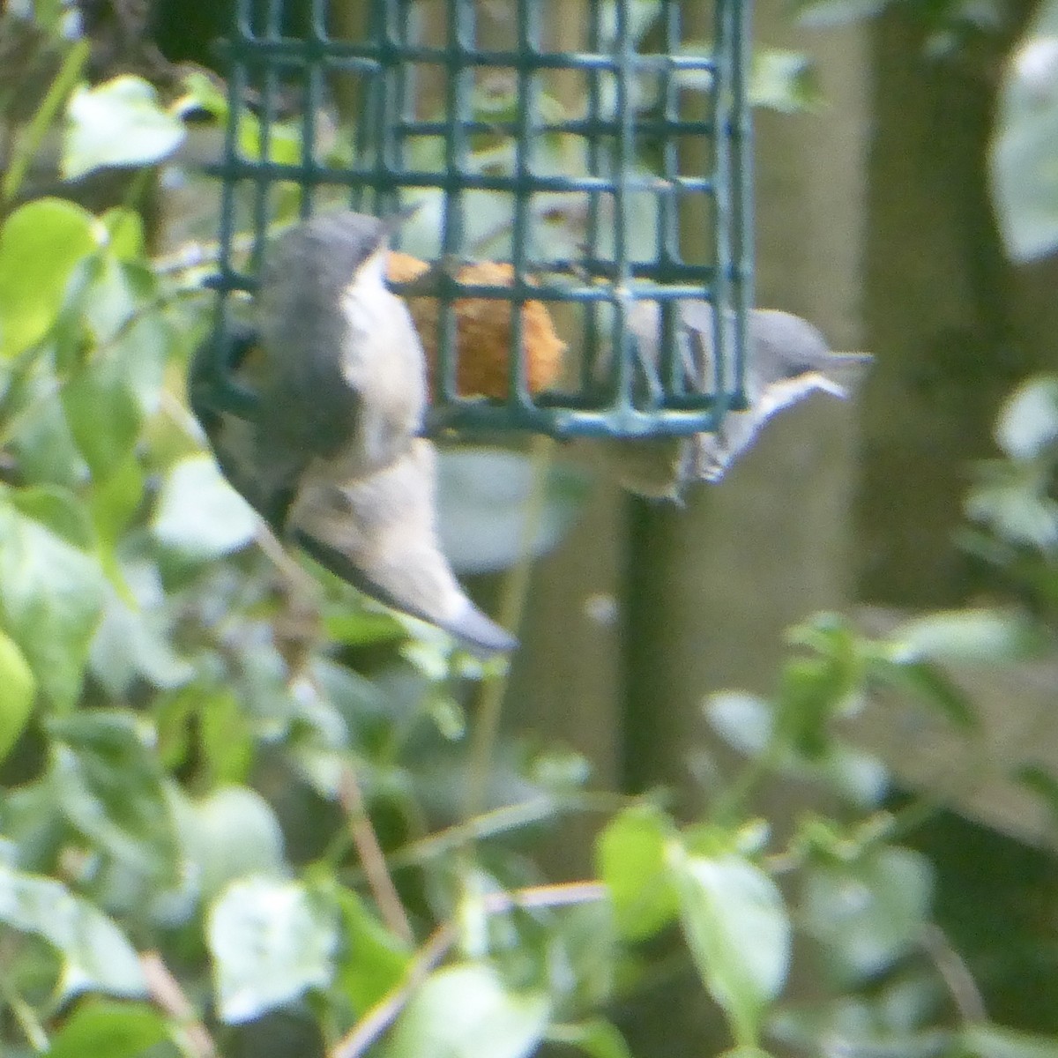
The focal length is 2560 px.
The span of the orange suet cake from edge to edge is 44 millimeters.
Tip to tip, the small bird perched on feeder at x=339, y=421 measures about 92 millimeters.
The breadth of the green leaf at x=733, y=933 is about 24 millimeters.
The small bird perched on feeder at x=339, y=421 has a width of 44 millimeters.
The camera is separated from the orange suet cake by 560 millimeters.
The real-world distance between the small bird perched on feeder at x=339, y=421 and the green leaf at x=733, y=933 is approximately 162 millimeters.
